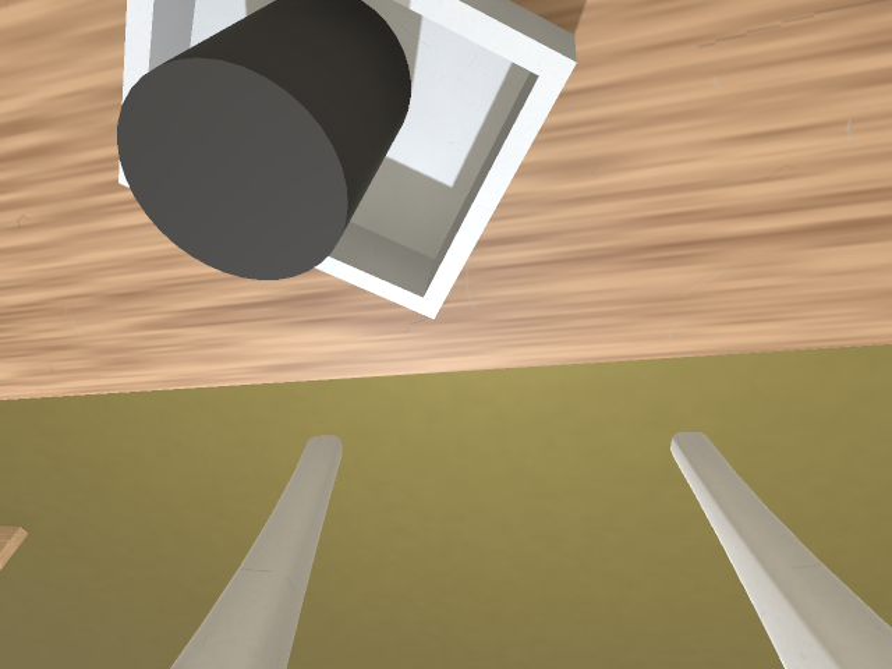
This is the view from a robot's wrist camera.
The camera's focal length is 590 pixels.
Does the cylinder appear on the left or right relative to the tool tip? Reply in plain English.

The cylinder is positioned to the gripper's left.

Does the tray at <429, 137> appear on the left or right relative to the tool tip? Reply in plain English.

The tray is positioned to the gripper's left.

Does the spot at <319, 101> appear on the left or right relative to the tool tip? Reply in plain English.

The spot at <319, 101> is positioned to the gripper's left.

